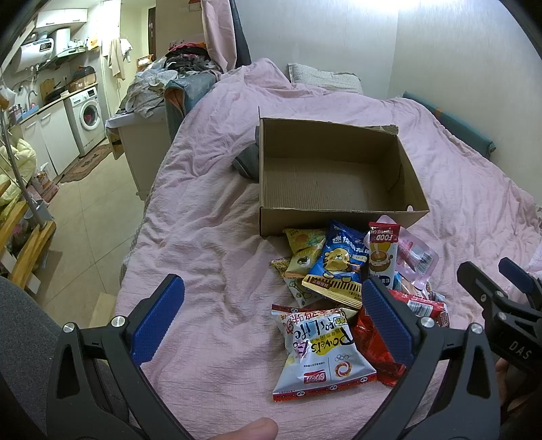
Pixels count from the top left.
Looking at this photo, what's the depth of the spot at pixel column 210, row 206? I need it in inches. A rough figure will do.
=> Maybe 15 in.
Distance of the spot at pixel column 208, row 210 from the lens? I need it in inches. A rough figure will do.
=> Roughly 14 in.
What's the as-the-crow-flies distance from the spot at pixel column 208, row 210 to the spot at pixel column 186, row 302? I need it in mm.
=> roughly 177 mm
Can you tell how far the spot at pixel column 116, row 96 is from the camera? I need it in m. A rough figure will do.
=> Approximately 1.95 m.
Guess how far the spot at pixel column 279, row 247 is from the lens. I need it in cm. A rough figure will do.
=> It's roughly 31 cm from the lens.
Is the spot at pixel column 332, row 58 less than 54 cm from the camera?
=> Nope.
